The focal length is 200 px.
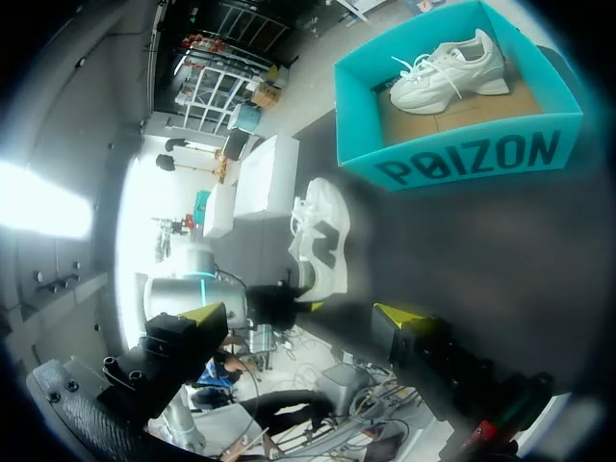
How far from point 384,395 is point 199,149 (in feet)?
17.615

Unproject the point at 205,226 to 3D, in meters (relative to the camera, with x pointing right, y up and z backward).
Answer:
(-0.735, 0.042, -1.429)

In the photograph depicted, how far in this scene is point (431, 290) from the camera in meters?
0.303

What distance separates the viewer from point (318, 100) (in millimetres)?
1960

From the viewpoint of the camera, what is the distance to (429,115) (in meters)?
0.309

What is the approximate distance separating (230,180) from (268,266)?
12.519ft

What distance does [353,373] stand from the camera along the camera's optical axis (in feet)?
3.406

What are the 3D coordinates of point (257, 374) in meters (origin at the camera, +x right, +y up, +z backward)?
(-0.676, -2.174, -2.492)

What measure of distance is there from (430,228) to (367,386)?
1185 mm

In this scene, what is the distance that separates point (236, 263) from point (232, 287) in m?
0.843

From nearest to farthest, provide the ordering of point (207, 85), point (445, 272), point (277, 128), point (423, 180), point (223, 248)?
point (445, 272) < point (423, 180) < point (223, 248) < point (277, 128) < point (207, 85)

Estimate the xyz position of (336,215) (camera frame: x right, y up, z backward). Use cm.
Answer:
(7.8, 3.8, -45.5)

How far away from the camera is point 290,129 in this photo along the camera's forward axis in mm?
2381

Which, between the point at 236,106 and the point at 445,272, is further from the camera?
the point at 236,106

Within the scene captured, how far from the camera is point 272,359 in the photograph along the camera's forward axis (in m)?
2.175

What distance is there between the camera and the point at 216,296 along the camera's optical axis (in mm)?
322

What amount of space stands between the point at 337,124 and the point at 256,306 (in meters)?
0.367

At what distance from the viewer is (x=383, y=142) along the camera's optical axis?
0.406 meters

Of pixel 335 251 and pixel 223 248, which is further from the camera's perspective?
pixel 223 248

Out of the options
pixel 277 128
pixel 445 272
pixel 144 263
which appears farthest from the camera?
pixel 144 263

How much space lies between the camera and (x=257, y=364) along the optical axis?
2.318m

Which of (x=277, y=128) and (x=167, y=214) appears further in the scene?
(x=167, y=214)

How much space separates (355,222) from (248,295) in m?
0.292
